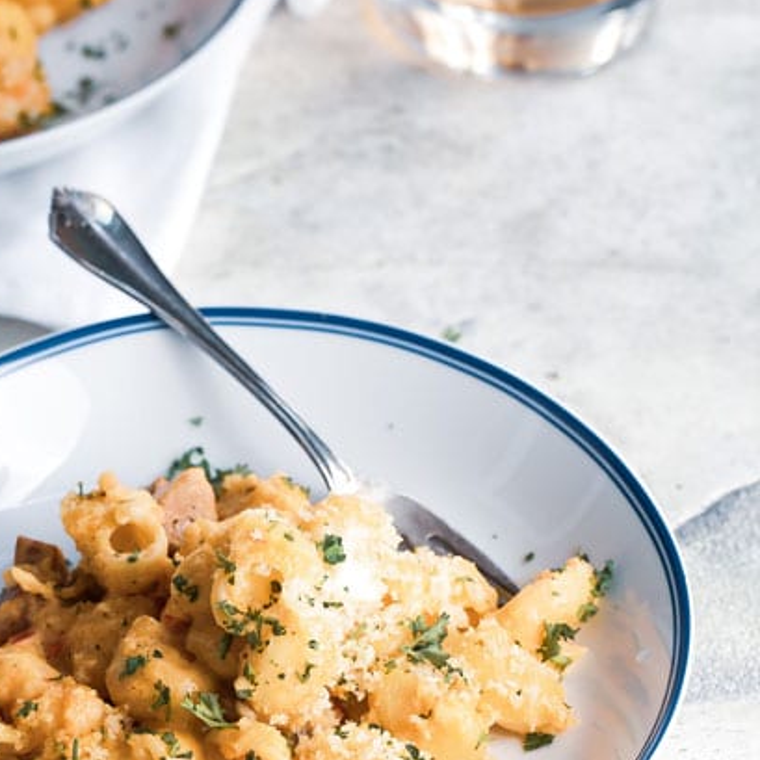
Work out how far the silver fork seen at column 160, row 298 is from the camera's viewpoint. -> 85.3cm
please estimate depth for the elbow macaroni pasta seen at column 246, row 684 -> 74.6cm
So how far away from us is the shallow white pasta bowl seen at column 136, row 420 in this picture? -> 85.4cm
